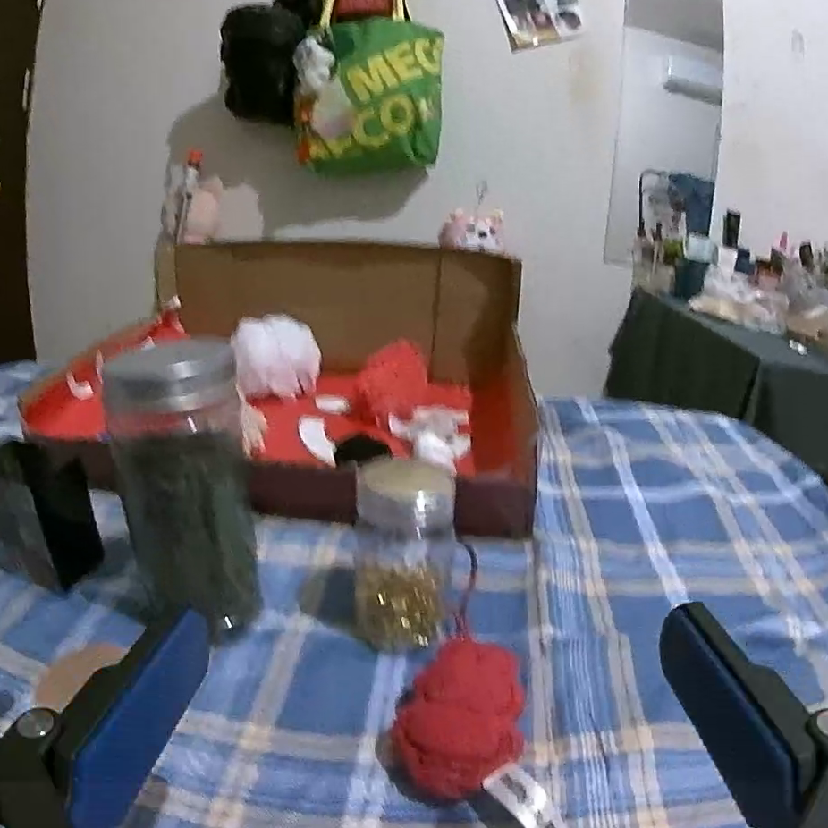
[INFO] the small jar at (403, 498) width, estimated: 4 cm
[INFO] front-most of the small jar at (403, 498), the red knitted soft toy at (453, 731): The red knitted soft toy
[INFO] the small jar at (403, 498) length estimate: 8 cm
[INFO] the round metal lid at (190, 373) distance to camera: 18 cm
